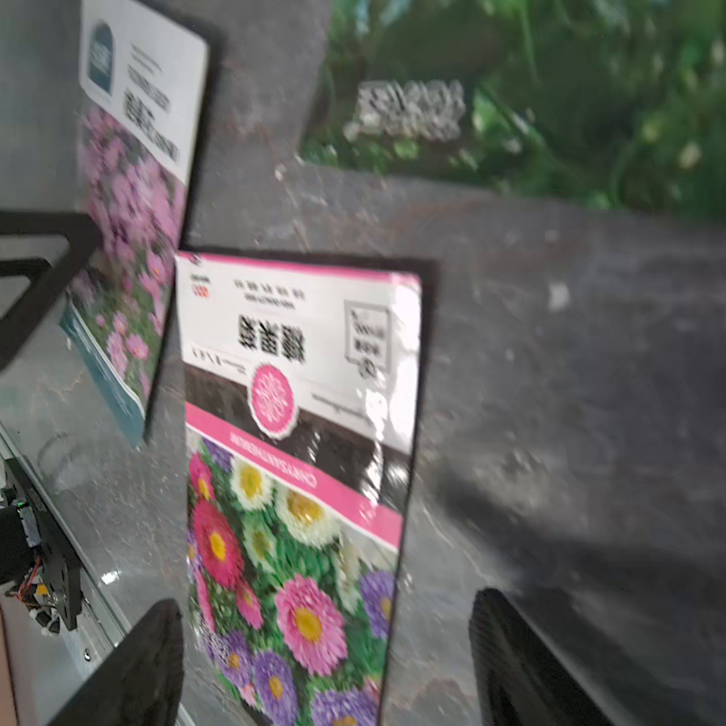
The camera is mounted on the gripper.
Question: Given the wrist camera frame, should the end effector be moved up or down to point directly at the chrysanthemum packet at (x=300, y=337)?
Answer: up

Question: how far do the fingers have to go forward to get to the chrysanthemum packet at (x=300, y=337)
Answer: about 0.066 m

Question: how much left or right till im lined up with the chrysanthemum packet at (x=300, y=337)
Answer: left: 0.008 m

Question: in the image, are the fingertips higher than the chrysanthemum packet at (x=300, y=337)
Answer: no

